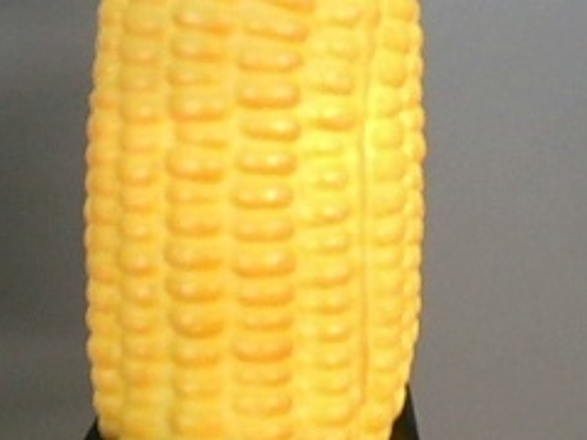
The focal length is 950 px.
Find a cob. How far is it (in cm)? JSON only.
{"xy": [254, 210], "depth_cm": 11.5}
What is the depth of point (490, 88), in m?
0.36
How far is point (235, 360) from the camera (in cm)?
11.8
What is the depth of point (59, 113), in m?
0.35
